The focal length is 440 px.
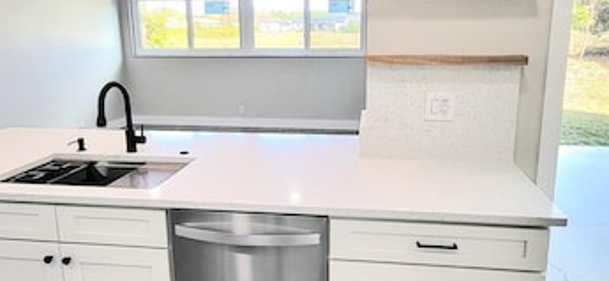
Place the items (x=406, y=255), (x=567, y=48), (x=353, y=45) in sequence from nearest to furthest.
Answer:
(x=406, y=255), (x=567, y=48), (x=353, y=45)

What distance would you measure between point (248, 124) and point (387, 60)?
4.90m

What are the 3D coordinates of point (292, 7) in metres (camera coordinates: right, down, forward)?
(-0.16, -1.88, 6.14)

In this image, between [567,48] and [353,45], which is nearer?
[567,48]

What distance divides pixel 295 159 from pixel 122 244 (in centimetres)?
73

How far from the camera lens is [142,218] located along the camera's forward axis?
1.54m

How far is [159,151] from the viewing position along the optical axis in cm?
207

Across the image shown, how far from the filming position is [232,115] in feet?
21.4

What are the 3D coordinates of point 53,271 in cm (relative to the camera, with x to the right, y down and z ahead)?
(-89, 46, 165)

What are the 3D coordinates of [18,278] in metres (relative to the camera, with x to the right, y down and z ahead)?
(-1.04, 0.50, 1.68)

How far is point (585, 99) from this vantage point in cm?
196

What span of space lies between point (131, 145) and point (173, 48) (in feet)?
15.9

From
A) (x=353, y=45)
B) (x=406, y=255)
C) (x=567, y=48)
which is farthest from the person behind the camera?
(x=353, y=45)

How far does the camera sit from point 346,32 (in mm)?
6086

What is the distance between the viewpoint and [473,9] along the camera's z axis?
1.68 metres

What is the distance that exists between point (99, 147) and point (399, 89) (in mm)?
1434

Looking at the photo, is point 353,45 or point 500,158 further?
point 353,45

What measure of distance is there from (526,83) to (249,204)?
119 centimetres

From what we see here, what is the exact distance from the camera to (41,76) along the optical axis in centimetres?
517

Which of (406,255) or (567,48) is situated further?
(567,48)

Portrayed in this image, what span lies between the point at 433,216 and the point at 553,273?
4.41ft

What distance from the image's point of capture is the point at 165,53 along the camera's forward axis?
653 cm

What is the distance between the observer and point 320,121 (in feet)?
20.7
